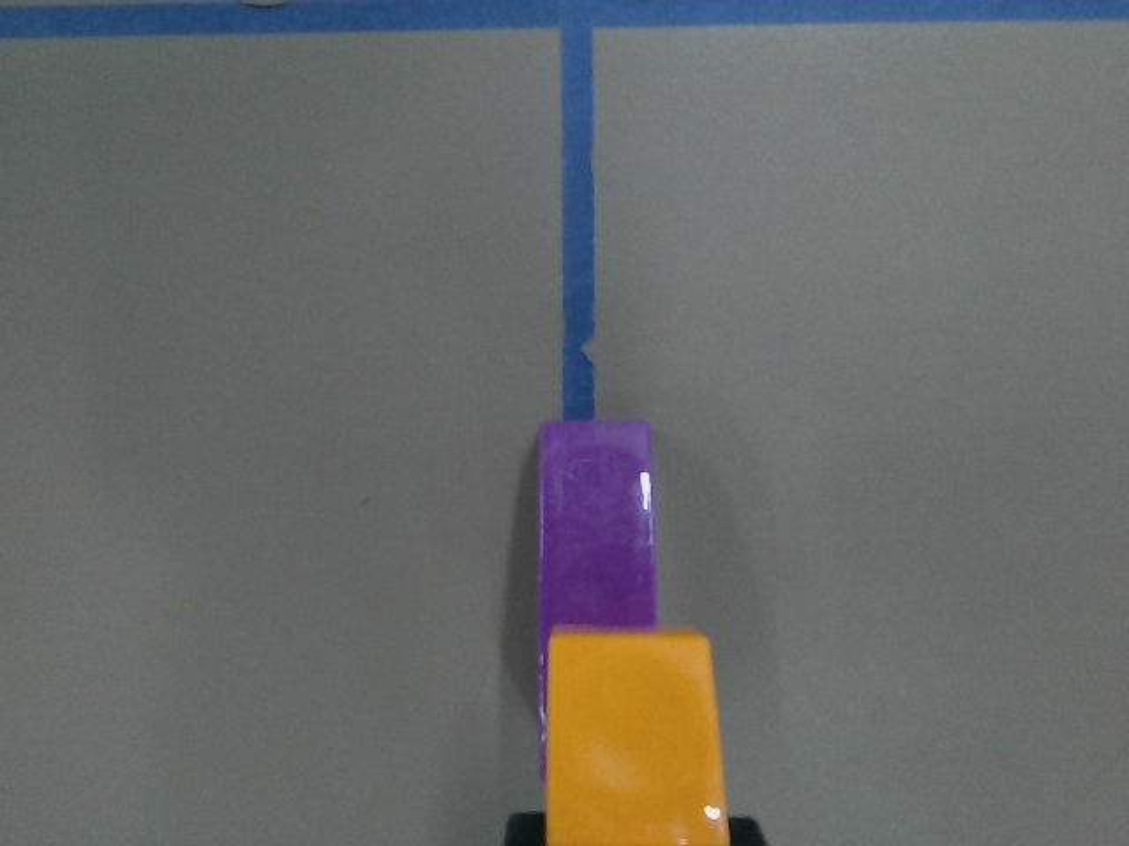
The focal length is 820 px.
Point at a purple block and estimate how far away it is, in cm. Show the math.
Location: (597, 580)
Edges: (541, 591), (655, 592)
Span in the image = √((655 - 541)² + (592 - 591)²) = 114 px
Actual span ≈ 3.0 cm
Distance = focal length · actual span / span in the image = 820 · 3.0 / 114 = 21.6 cm
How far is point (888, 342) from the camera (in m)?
0.246
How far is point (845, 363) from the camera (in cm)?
24.6
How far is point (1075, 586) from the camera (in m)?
0.244
